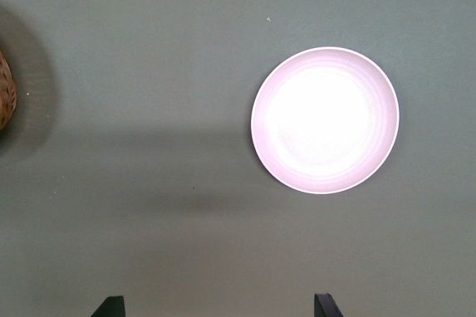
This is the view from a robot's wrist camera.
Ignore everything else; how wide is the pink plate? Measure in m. 0.196 m
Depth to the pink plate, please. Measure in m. 0.445 m
